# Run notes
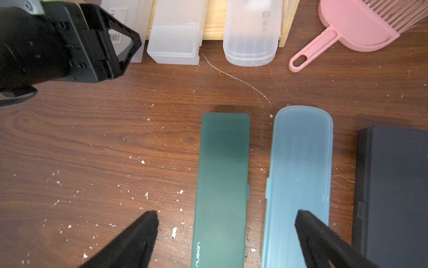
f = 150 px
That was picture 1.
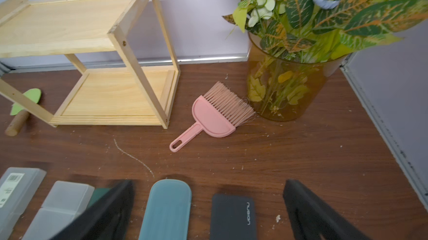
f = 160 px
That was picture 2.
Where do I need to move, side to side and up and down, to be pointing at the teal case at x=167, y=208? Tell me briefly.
Approximately 5.7 cm to the left and 20.0 cm down.
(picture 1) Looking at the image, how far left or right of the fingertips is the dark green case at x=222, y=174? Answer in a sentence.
It comes to 0.3 cm to the right.
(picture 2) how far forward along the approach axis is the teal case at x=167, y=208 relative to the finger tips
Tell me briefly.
Something like 11.0 cm.
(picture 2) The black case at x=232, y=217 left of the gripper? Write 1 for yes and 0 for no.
0
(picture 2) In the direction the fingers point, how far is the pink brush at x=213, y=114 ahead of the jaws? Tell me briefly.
27.3 cm from the fingertips.
